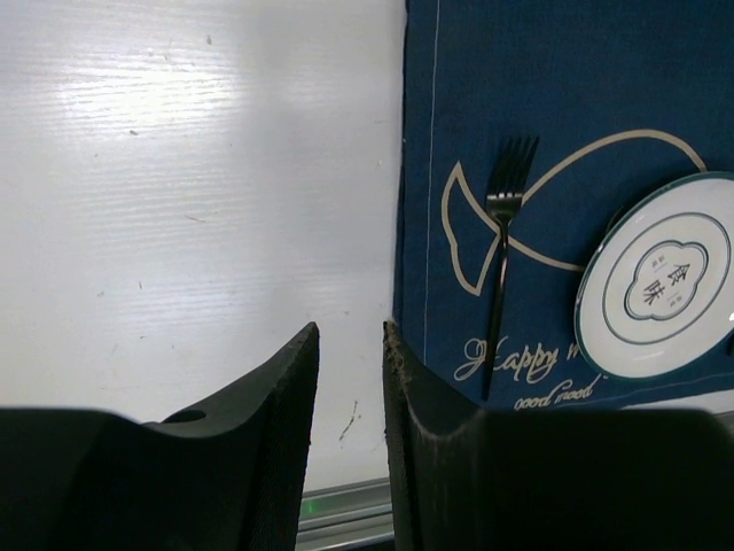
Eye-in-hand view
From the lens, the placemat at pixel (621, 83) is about 11.4 inches away.
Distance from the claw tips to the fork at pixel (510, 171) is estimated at 7.9 inches.
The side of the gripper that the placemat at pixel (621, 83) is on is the right.
